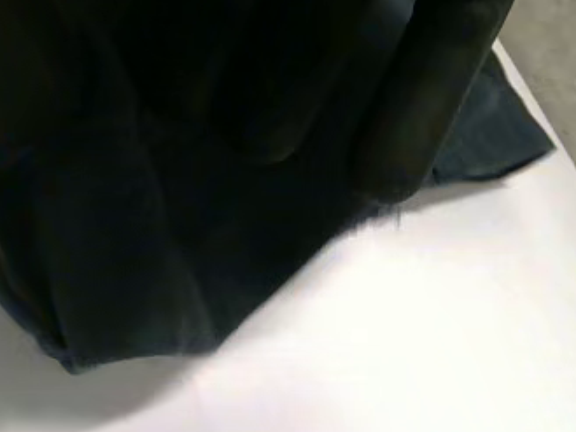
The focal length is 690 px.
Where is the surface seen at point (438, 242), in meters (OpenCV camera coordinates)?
(0.061, 0.010, 0.298)

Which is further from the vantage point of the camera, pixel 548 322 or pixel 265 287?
pixel 548 322

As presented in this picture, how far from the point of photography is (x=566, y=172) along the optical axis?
1.919ft

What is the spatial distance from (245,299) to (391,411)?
0.06m

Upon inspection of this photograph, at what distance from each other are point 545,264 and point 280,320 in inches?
9.87

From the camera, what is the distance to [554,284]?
1.299ft

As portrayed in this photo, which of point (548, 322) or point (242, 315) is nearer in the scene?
point (242, 315)

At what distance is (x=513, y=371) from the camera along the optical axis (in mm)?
295

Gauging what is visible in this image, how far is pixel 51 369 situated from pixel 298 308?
0.281ft

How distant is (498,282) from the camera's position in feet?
1.08

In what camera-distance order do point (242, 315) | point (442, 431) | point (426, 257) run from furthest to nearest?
point (426, 257), point (442, 431), point (242, 315)

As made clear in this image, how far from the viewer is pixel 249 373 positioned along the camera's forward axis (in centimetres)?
17.3

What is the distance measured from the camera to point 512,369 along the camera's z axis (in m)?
0.29

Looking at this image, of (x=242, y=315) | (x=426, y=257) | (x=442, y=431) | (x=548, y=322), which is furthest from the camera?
(x=548, y=322)

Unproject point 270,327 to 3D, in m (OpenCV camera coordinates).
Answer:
(-0.005, 0.030, 0.188)

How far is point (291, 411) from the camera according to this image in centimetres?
17.9

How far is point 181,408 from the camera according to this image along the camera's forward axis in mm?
151

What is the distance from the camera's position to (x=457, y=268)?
0.988 feet

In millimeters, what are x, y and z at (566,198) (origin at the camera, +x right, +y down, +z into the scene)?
(197, -13, 532)

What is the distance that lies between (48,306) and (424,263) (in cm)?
17.7

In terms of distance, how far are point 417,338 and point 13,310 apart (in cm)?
15.4

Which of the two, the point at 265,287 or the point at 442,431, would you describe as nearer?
the point at 265,287
